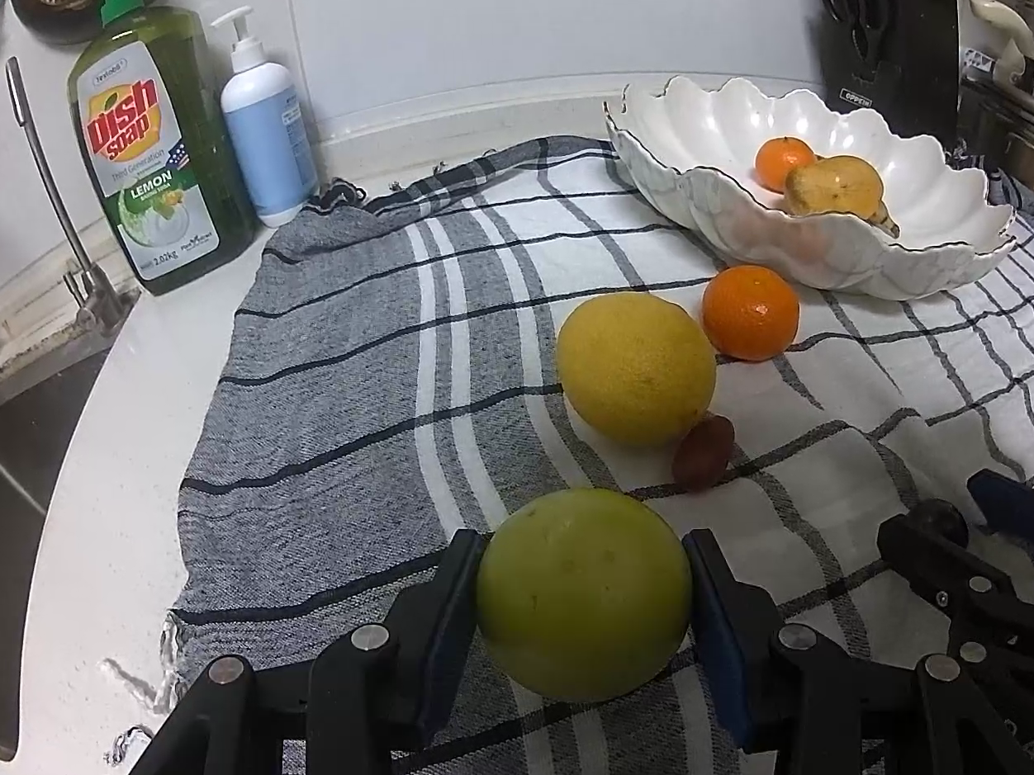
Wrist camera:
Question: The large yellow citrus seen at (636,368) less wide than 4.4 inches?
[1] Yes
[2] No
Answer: [1]

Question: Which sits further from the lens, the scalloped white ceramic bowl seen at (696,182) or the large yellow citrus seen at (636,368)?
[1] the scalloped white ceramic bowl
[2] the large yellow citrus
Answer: [1]

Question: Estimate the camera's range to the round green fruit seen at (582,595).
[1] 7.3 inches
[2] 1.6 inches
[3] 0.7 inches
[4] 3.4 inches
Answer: [4]

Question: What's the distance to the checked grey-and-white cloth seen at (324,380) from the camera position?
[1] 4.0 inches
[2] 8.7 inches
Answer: [2]

